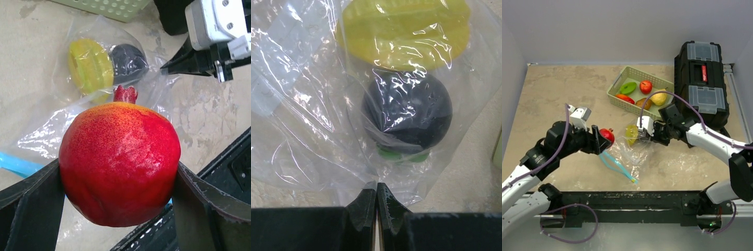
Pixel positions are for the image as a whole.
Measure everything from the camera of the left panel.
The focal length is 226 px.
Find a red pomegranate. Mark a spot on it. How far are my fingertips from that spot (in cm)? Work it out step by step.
Where the fingertips would meet: at (119, 164), depth ≈ 14.8 cm
Red pomegranate: at (120, 162), depth ≈ 10.6 cm
Ahead = object depth − fingertip depth = 10.6 − 14.8 = -4.2 cm
Right of the fingertips ≈ 0.2 cm
Down from the fingertips ≈ -0.7 cm
Straight-line distance = √(ahead² + right² + down²) = √((-4.2)² + 0.2² + (-0.7)²) = 4.3 cm
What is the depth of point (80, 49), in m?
0.317
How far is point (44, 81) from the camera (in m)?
0.329
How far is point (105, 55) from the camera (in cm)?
32.7
